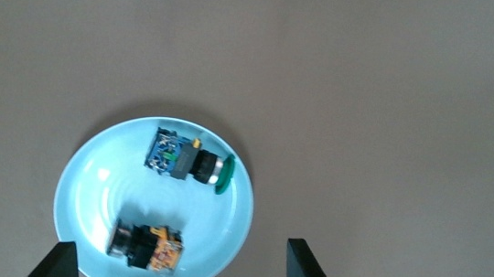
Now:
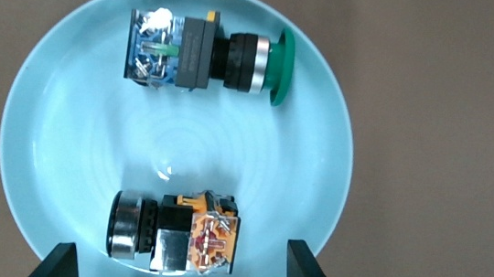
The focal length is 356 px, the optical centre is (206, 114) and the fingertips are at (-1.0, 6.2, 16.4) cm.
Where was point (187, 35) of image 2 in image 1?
[183, 153]
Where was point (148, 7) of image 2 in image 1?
[163, 125]
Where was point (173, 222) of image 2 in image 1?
[147, 242]
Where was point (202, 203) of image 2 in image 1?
[164, 233]
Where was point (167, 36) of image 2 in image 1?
[172, 149]
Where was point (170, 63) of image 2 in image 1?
[170, 163]
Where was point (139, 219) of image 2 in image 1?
[130, 237]
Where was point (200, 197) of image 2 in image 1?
[162, 229]
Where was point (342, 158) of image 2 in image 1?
[244, 224]
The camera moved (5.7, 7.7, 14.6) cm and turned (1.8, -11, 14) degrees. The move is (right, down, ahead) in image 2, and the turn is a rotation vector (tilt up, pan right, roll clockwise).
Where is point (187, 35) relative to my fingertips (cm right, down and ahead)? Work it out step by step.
In image 1: (183, 153)
Lens distortion: small
Without the rotation = (183, 153) rotated by (-1.8, 11, -14) degrees = (263, 161)
Parallax in y = 161 - 35 = 126 px
Pixels from centre = 161 - 114 = 47 px
Depth = (focal length × move down - pixels from centre × move ahead) / parallax = (356 × 7.7 - 47 × 14.6) / 126 = (2741.2 - 686.2) / 126 = 2055 / 126 = 16.3 cm
Right of the camera = (x - centre x) × depth / focal length = (187 - 206) × 16.3 / 356 = -0.9 cm
Down from the camera = (y - centre y) × depth / focal length = (35 - 114) × 16.3 / 356 = -3.6 cm
Offset = (right, down, depth) - fingertips = (-0.9, -3.6, 16.3) - (-1.0, 6.2, 16.4) = (0.1, -9.8, -0.1) cm
Would closing now pinch that exact spot? no
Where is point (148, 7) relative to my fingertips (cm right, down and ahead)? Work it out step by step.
In image 1: (163, 125)
Lens distortion: small
Without the rotation = (163, 125) rotated by (-1.8, 11, -14) degrees = (236, 138)
Parallax in y = 138 - 7 = 131 px
Pixels from centre = 138 - 114 = 24 px
Depth = (focal length × move down - pixels from centre × move ahead) / parallax = (356 × 7.7 - 24 × 14.6) / 131 = (2741.2 - 350.4) / 131 = 2390.8 / 131 = 18.3 cm
Right of the camera = (x - centre x) × depth / focal length = (148 - 206) × 18.3 / 356 = -3.0 cm
Down from the camera = (y - centre y) × depth / focal length = (7 - 114) × 18.3 / 356 = -5.5 cm
Offset = (right, down, depth) - fingertips = (-3.0, -5.5, 18.3) - (-1.0, 6.2, 16.4) = (-2.0, -11.7, 1.9) cm
Would closing now pinch that exact spot? no
